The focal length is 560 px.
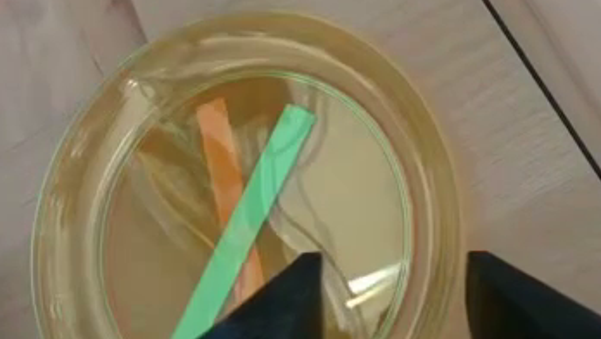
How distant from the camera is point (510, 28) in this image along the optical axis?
226mm

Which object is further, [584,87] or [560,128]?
[584,87]

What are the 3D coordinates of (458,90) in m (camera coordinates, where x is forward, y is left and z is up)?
(0.183, -0.053, 0.026)

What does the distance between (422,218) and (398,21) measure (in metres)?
0.07

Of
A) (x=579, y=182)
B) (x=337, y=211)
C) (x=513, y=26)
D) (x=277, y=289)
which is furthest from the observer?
(x=513, y=26)

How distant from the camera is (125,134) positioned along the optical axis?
22.6cm

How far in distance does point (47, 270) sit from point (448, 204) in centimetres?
16.3

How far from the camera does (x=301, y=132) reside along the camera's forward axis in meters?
0.20

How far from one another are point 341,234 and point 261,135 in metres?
0.05

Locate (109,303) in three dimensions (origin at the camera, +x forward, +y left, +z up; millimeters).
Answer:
(215, 71, -50)

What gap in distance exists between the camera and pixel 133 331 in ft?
0.69

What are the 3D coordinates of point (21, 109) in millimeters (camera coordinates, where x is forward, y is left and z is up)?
(320, 152, 33)

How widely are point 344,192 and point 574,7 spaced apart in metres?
0.12

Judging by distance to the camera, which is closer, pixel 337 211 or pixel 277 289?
pixel 277 289

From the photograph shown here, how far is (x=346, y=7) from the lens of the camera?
0.21m

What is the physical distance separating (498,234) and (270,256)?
0.08 m

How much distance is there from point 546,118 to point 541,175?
18mm

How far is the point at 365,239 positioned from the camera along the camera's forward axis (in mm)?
183

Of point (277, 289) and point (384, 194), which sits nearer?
point (277, 289)

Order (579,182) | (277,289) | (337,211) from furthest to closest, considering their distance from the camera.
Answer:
(337,211)
(579,182)
(277,289)

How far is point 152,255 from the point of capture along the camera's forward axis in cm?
21.4

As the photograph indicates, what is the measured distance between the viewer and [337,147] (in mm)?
193

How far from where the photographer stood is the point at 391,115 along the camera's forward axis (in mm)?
180
